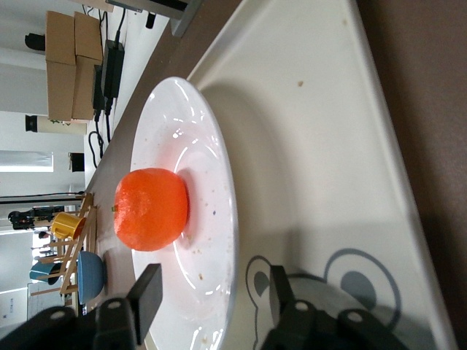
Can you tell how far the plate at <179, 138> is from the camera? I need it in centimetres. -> about 26.1 centimetres
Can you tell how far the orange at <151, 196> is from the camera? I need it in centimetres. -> about 23.1 centimetres
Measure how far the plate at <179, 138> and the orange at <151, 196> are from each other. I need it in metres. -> about 0.062 metres
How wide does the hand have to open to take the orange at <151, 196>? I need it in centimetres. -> about 6.1 centimetres
